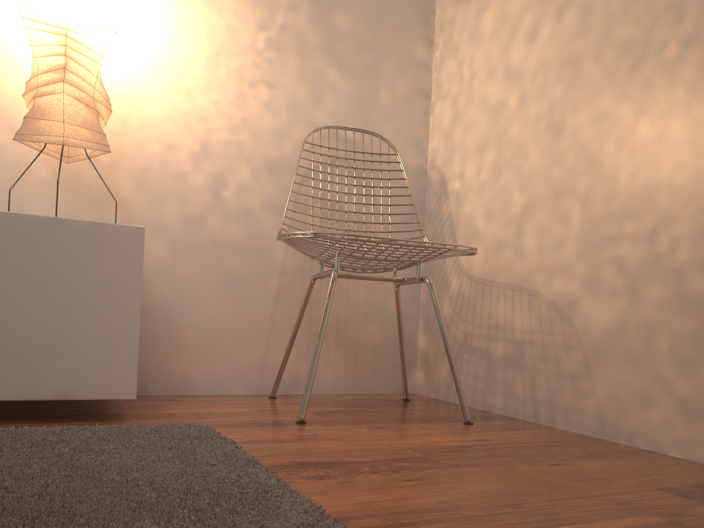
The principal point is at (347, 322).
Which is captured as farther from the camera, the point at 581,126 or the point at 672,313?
the point at 581,126

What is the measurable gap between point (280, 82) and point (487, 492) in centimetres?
153

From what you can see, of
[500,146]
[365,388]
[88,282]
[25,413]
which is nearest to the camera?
[88,282]

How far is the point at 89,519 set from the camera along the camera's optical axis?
2.17 feet

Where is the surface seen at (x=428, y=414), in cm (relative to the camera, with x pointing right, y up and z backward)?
(23, -26, -174)

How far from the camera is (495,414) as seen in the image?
1.79m

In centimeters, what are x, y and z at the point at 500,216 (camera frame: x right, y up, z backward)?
(47, 32, -185)

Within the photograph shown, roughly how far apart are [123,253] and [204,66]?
0.82 m

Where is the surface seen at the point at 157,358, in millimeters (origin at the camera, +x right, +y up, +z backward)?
(-573, -107, -1826)

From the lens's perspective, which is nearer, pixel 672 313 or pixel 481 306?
pixel 672 313

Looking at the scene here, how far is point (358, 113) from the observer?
210 centimetres

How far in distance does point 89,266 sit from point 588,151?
1244 millimetres

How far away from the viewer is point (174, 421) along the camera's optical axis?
4.63ft

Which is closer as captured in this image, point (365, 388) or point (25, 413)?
point (25, 413)

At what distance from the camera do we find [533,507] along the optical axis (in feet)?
2.86

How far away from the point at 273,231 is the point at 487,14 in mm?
981

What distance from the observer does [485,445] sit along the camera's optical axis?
4.30 ft

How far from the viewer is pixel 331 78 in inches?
80.8

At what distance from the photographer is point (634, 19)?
1449 millimetres

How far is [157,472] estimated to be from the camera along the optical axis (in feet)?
2.88

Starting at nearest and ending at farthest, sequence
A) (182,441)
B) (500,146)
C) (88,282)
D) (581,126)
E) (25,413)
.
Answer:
(182,441), (88,282), (25,413), (581,126), (500,146)

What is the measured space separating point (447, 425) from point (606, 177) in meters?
0.74

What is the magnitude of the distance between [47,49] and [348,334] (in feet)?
3.92
